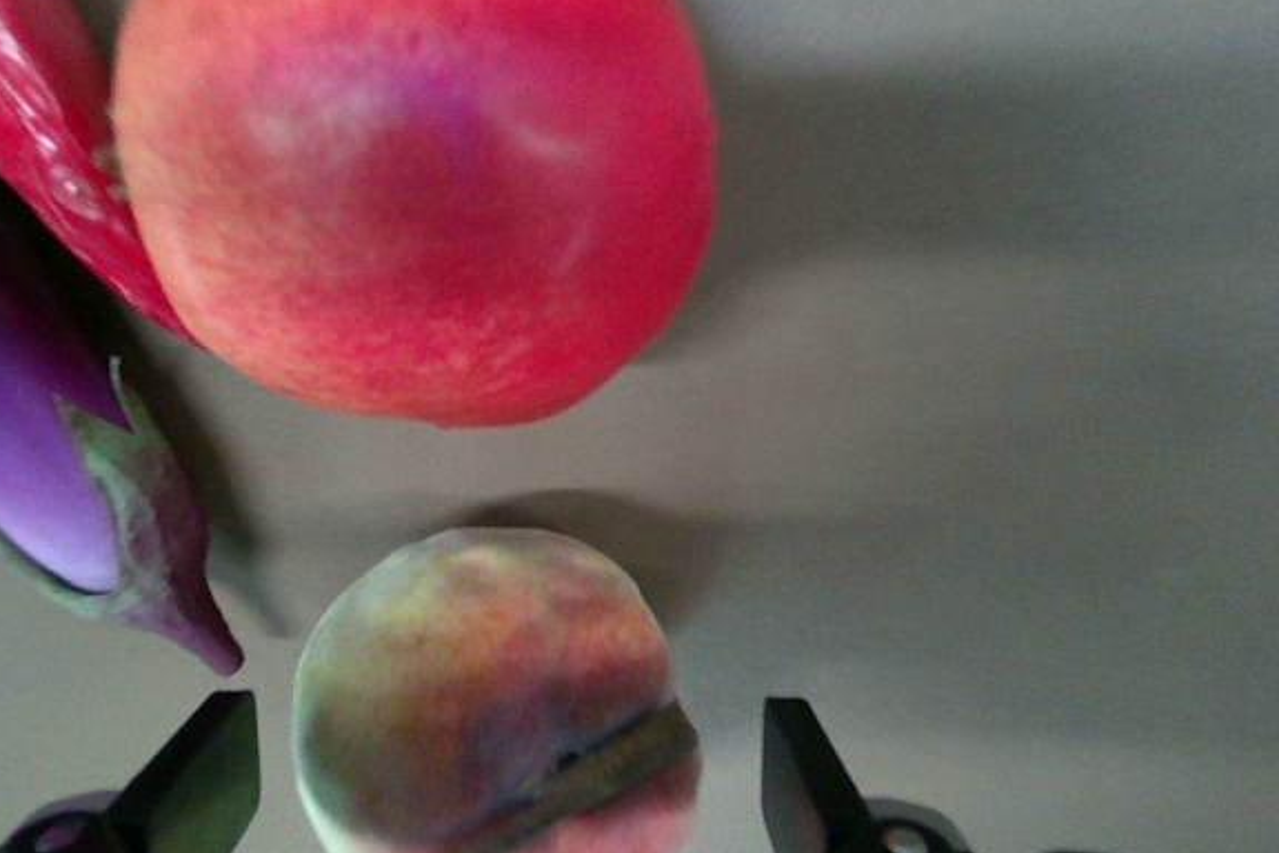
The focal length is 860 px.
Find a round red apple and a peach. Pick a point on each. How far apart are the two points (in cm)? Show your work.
Round red apple: at (414, 109), depth ≈ 8.7 cm
Peach: at (487, 654), depth ≈ 14.0 cm
Gap across the image ≈ 7.1 cm
Depth gap = 14.0 - 8.7 = 5.3 cm
Straight-line distance = √(gap across the image² + depth gap²) = √(7.1² + 5.3²) = 8.9 cm
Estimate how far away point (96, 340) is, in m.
0.186
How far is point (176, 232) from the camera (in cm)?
9.9
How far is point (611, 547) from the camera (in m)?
0.188
